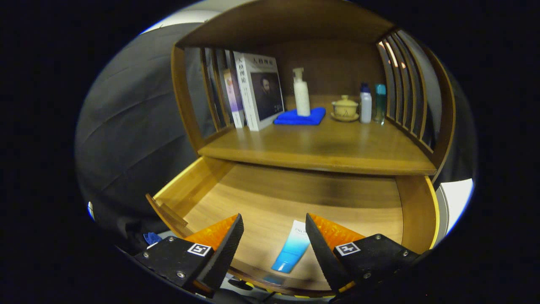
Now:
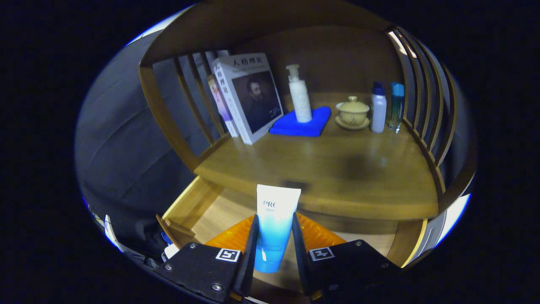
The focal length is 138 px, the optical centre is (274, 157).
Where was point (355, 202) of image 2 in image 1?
[362, 159]
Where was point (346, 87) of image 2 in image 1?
[337, 91]
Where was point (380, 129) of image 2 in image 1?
[368, 120]
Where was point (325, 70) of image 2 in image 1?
[322, 76]
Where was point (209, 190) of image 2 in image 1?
[209, 174]
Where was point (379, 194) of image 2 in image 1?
[379, 155]
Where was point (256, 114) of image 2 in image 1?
[264, 106]
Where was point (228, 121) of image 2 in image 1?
[235, 112]
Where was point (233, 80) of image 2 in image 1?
[251, 73]
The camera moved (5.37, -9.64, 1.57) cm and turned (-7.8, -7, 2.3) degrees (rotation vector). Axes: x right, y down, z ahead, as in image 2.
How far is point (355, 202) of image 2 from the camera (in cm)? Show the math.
Same point in image 1: (362, 159)
Lens distortion: too large to triangulate
Depth by eye ≈ 15.5 cm
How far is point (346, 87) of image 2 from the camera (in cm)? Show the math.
Same point in image 1: (337, 91)
Lens distortion: too large to triangulate
Depth by eye ≈ 32.2 cm
